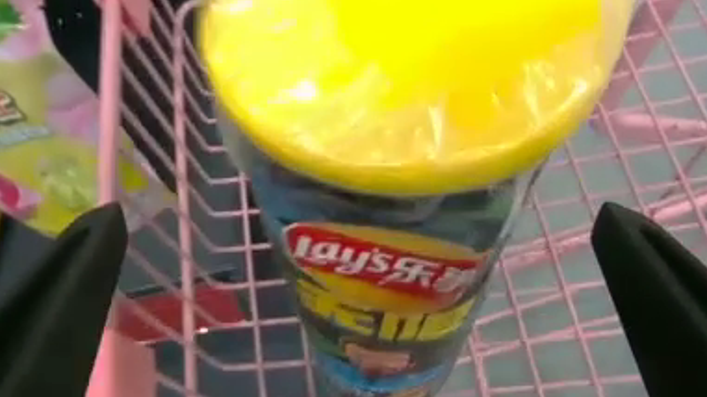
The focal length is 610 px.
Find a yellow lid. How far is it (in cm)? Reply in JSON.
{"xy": [412, 30], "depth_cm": 9.4}
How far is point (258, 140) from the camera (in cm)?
9.6
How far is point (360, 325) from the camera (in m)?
0.160
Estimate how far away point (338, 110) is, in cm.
9.2
